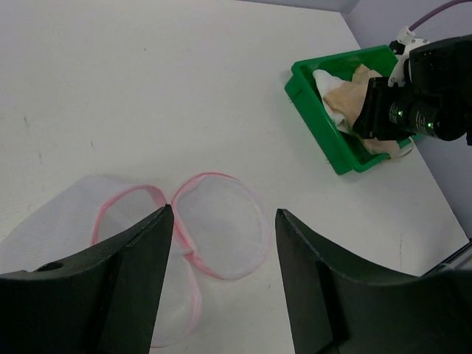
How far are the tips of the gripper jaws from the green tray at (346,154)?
roughly 43.7 centimetres

